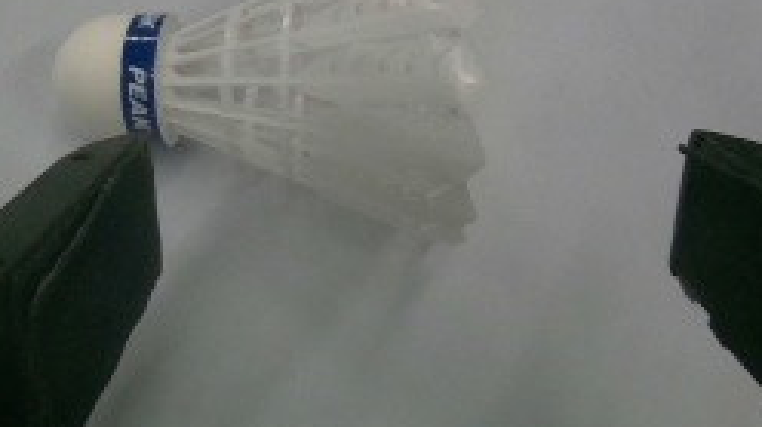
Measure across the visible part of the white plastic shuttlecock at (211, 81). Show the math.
Physical size ≈ 7.7 cm
Opposite edges: (56, 81), (480, 81)
Apparent size = 480 - 56 = 424 px
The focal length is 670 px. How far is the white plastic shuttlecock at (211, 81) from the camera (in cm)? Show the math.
Depth = focal length × physical size / apparent size = 670 × 7.7 / 424 = 12.2 cm
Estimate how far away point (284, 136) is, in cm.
11.8
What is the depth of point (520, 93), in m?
0.18
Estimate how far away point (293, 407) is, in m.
0.12
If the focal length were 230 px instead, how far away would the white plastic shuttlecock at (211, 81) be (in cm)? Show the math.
Depth = focal length × physical size / apparent size = 230 × 7.7 / 424 = 4.2 cm
